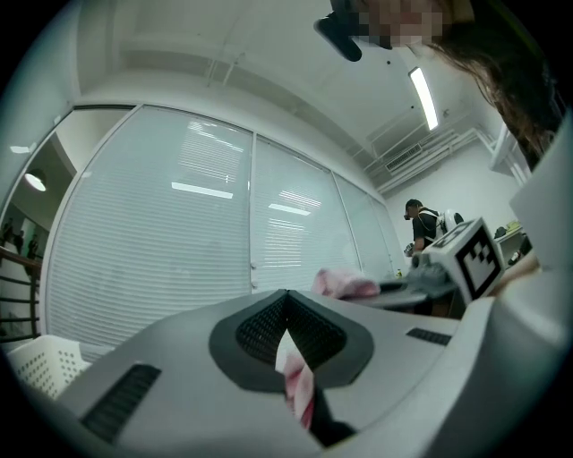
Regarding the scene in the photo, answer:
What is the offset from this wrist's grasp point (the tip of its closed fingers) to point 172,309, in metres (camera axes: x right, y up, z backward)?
(-0.478, -0.287, -0.292)

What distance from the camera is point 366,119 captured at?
190.4 cm

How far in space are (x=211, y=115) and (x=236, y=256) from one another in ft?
3.98

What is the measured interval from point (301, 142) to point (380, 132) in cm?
202.2

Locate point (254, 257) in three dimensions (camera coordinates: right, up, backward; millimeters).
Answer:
(-171, -159, -693)

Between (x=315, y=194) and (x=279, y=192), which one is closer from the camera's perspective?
(x=279, y=192)

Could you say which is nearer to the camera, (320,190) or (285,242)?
(285,242)

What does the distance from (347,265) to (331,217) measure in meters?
0.47

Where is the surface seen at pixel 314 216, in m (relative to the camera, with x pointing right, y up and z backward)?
(0.231, 0.087, -1.114)

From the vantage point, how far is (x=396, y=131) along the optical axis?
79.90 inches

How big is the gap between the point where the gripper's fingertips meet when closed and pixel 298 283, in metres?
0.73

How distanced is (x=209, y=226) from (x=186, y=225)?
0.11m

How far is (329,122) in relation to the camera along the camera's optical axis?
200.0 centimetres

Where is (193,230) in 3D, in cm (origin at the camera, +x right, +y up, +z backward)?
(-44.8, -1.5, -57.4)

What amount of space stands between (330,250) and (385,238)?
165.2 cm

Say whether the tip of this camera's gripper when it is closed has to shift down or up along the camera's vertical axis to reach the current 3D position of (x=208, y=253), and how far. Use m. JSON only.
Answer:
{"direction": "down", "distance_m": 0.071}

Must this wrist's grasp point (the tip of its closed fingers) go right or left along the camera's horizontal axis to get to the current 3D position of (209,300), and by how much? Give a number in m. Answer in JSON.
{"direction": "left", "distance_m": 0.348}

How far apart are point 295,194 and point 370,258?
116.6 centimetres

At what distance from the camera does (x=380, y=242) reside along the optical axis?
182.8 centimetres

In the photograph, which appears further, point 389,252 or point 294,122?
point 389,252

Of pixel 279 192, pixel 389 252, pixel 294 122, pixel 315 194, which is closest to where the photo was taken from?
pixel 279 192

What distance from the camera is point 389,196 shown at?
305.5cm

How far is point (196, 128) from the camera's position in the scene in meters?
0.78

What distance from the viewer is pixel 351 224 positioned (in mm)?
1442

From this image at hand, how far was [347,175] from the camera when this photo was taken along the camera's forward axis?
2.02m

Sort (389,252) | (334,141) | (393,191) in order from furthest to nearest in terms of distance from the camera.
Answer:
1. (393,191)
2. (334,141)
3. (389,252)

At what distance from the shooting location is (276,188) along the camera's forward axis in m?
0.99
